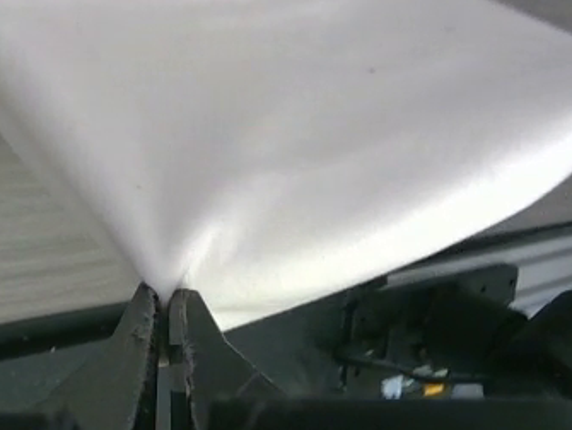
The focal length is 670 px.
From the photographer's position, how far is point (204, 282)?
15.2 cm

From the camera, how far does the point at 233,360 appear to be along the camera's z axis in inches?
4.00

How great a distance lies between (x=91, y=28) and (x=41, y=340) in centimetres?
17.2

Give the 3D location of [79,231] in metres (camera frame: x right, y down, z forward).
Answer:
(-0.106, 0.008, 0.333)

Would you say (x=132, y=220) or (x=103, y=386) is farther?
(x=132, y=220)

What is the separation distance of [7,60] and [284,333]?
11.24 inches

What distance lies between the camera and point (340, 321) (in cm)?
48.1

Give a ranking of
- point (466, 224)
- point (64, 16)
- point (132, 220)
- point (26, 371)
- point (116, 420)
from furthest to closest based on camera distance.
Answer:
point (26, 371) > point (64, 16) > point (466, 224) > point (132, 220) > point (116, 420)

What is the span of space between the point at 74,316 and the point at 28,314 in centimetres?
2.6

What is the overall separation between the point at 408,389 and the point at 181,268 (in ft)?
1.405

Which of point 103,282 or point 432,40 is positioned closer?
point 432,40

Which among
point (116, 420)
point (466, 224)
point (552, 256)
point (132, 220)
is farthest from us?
point (552, 256)

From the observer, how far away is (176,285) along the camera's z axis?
0.480 feet

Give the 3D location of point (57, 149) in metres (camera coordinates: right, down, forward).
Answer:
(-0.064, -0.019, 0.181)

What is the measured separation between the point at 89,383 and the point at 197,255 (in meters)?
0.064

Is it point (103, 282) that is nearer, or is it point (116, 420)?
point (116, 420)

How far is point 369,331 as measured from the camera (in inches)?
19.39

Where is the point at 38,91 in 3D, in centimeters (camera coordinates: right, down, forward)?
(-7.5, -3.8, 19.6)

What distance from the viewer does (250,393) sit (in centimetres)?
8.8

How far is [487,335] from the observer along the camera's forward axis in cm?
49.1

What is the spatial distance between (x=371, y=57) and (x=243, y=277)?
0.134 m

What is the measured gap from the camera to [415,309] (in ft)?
1.710

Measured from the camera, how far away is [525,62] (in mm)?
277
